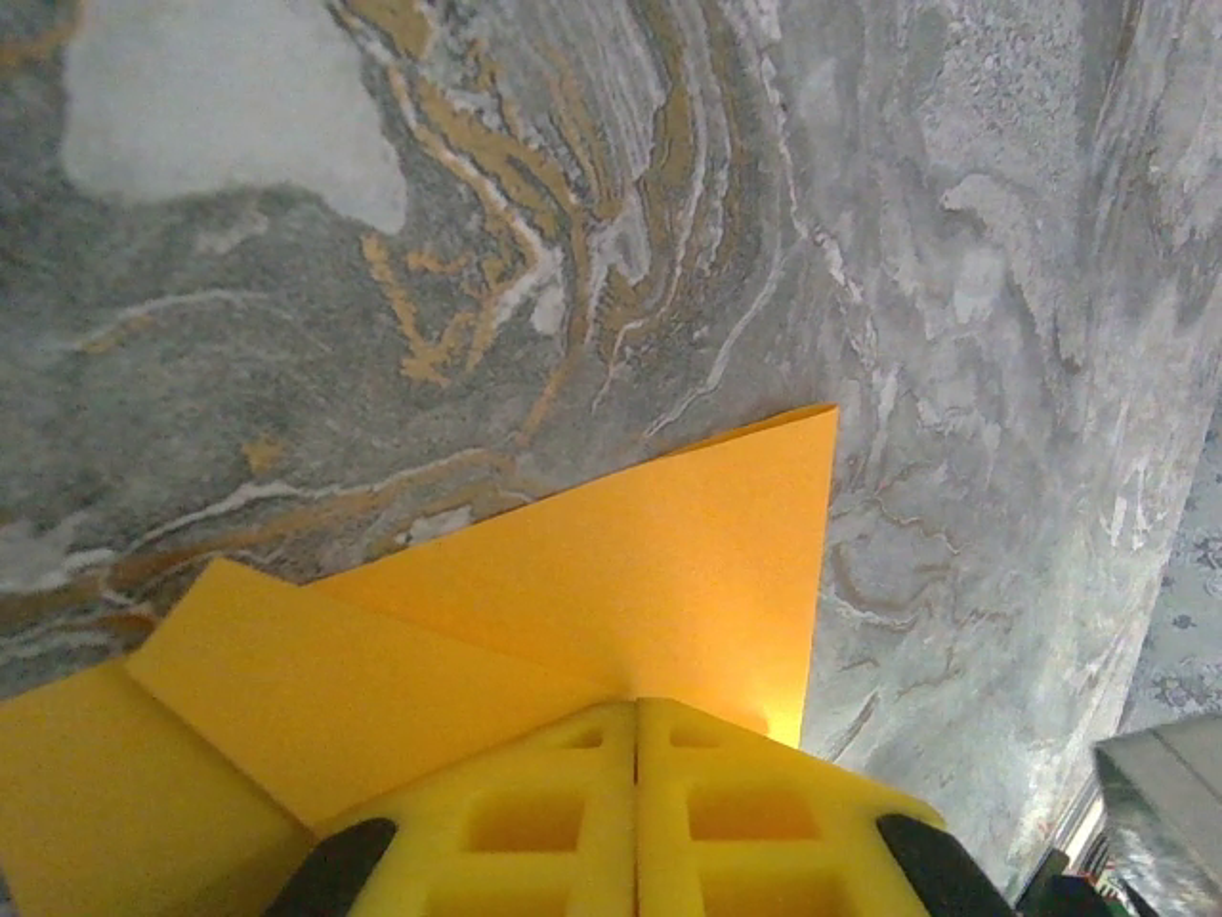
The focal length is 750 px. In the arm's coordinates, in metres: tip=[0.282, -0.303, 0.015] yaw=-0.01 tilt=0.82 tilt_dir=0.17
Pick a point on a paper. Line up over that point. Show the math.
Paper: at (650, 554)
Spot straight below the gripper: (619, 734)
Gap right in the picture ≈ 0.003 m
Gap up in the picture ≈ 0.024 m
Picture right, in the arm's axes = (cos(yaw), sin(yaw)) = (cos(-0.01), sin(-0.01)) = (1.000, -0.010)
Picture up, in the arm's axes = (-sin(yaw), cos(yaw)) = (0.010, 1.000)
Move = gap right × picture right + gap up × picture up = 0.003 × (1.000, -0.010) + 0.024 × (0.010, 1.000) = (0.003, 0.024) m
Goal = tip + move = (0.282, -0.303) + (0.003, 0.024) = (0.285, -0.279) m
Distance to move = √(0.003² + 0.024²) = 0.024 m
Lined up before the move (within 0.02 m)? 0.024 ≥ 0.02, so no
